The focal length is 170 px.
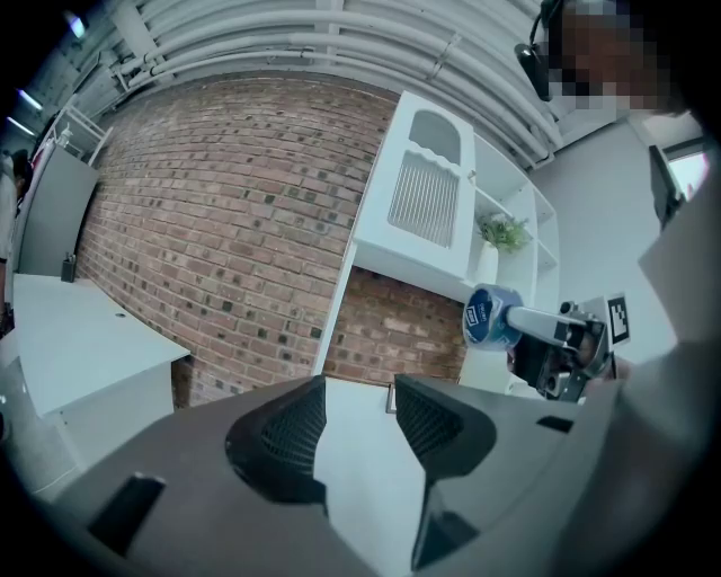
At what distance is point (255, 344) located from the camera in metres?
0.615

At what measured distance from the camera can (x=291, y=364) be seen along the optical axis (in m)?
0.641

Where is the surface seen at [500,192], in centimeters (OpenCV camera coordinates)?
(74.8, -52.0, 69.2)

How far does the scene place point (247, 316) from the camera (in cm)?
61.2

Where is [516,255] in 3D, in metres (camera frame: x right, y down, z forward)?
(0.693, -0.150, 0.601)

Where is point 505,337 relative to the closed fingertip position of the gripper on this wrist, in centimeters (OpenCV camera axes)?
(17.5, 0.9, 6.6)

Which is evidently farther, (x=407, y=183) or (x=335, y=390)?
(x=335, y=390)

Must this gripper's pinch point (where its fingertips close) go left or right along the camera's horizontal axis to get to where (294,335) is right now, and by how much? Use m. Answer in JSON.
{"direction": "left", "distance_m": 0.275}

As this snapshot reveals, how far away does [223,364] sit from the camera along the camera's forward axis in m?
0.583

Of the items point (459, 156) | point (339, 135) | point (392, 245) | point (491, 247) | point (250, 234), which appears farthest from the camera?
point (339, 135)

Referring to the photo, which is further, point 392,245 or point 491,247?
point 491,247

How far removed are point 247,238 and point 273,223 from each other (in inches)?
4.91

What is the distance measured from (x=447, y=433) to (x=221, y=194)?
99.1 cm

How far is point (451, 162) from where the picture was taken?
41.9cm

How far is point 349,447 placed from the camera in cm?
54.0

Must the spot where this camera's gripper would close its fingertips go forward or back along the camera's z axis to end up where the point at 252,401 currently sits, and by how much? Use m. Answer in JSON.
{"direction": "back", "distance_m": 0.055}

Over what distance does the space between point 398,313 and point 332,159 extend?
0.780 m

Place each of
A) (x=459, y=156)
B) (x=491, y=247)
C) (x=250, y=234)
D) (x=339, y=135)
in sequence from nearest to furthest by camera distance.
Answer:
(x=459, y=156), (x=491, y=247), (x=250, y=234), (x=339, y=135)

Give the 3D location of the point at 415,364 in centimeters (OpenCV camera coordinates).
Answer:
(25.2, 35.4, 74.1)

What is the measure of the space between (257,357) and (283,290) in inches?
12.04

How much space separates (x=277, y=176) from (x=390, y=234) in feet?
2.114

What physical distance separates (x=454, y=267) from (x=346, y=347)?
0.507 m

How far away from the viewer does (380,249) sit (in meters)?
0.372

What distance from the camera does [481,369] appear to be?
1.929 ft

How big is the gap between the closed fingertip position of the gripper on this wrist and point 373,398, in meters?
0.624

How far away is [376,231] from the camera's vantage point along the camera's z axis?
0.365m

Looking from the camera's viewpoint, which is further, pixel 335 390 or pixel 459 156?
pixel 335 390
